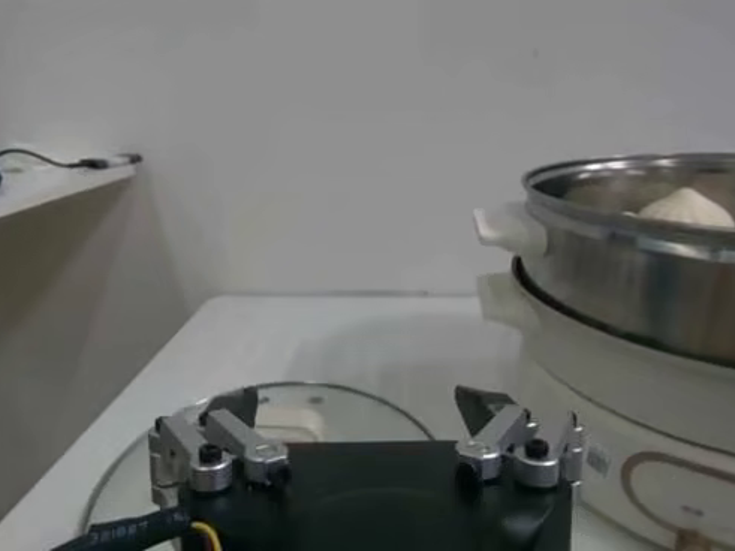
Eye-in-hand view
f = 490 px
Which has the larger depth value, the surface at x=81, y=297 or the surface at x=69, y=60? The surface at x=81, y=297.
For the surface at x=491, y=259 and the surface at x=717, y=446, how much farther from the camera is the first? About 16.8 in.
How far off is the surface at x=419, y=145 from whoever took this picture? About 26.3 in.
Looking at this photo, what's the depth of the surface at x=199, y=98? About 26.3 in.
What's the camera's distance to the surface at x=322, y=159? About 27.0 in.
